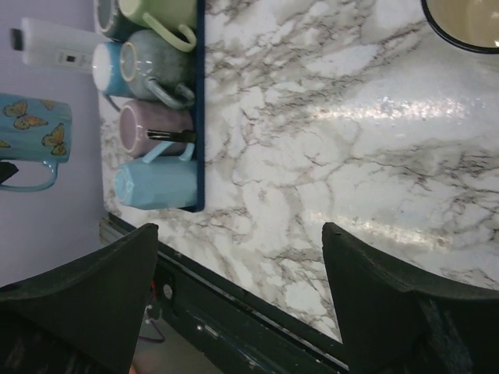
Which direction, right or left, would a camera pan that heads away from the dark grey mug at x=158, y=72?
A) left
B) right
B)
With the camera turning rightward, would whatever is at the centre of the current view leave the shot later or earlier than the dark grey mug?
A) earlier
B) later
B)
